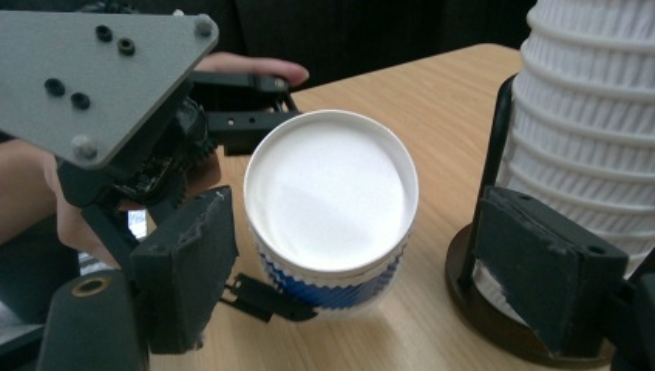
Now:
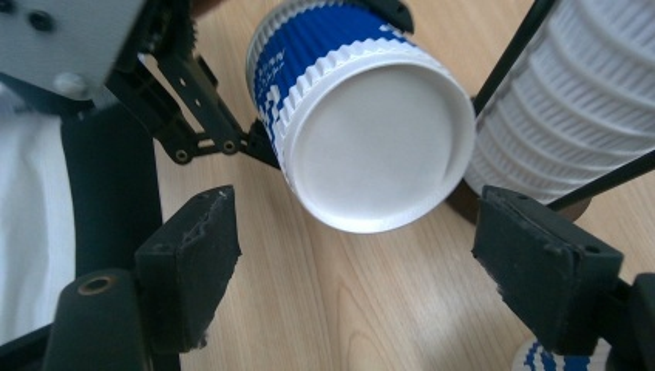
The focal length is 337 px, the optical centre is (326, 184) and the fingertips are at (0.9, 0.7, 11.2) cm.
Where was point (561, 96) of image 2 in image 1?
[555, 189]
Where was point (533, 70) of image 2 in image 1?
[518, 174]
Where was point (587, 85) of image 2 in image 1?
[574, 173]
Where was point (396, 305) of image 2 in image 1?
out of view
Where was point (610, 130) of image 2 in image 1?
[621, 211]
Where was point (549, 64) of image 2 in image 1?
[530, 165]
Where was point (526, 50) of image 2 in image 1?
[503, 161]
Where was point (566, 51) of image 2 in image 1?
[539, 151]
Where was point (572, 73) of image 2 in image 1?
[554, 167]
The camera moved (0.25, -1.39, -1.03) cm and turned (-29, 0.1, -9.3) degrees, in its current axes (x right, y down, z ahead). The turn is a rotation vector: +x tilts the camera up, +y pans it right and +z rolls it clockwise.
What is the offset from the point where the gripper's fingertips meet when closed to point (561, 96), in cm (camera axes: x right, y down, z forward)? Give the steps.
In image 1: (555, 189)
Lens distortion: small
Corrected for the turn = (555, 189) rotated by (29, -0.1, 9.3) degrees = (588, 49)
Parallax in y = 49 - 96 = -47 px
Pixels from centre = 49 - 184 = -135 px
Depth = (focal length · move down - pixels from centre · move ahead) / parallax = (337 · (-1.39) - (-135) · (-1.03)) / (-47) = (-468.43 - 139.05) / (-47) = -607.48 / (-47) = 12.9 cm
Right of the camera = (x - centre x) · depth / focal length = (561 - 326) · 12.9 / 337 = 9.0 cm
Down from the camera = (y - centre y) · depth / focal length = (96 - 184) · 12.9 / 337 = -3.4 cm
Offset = (right, down, depth) - fingertips = (9.0, -3.4, 12.9) - (0.9, 0.7, 11.2) = (8.1, -4.1, 1.7) cm
Would closing now pinch that exact spot? no
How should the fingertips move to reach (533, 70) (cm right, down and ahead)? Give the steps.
In image 1: (518, 174)
Lens distortion: small
Corrected for the turn = (518, 174) rotated by (29, -0.1, 9.3) degrees = (557, 24)
Parallax in y = 24 - 70 = -46 px
Pixels from centre = 24 - 184 = -160 px
Depth = (focal length · move down - pixels from centre · move ahead) / parallax = (337 · (-1.39) - (-160) · (-1.03)) / (-46) = (-468.43 - 164.8) / (-46) = -633.23 / (-46) = 13.8 cm
Right of the camera = (x - centre x) · depth / focal length = (533 - 326) · 13.8 / 337 = 8.5 cm
Down from the camera = (y - centre y) · depth / focal length = (70 - 184) · 13.8 / 337 = -4.7 cm
Offset = (right, down, depth) - fingertips = (8.5, -4.7, 13.8) - (0.9, 0.7, 11.2) = (7.6, -5.4, 2.6) cm
Would closing now pinch that exact spot? no
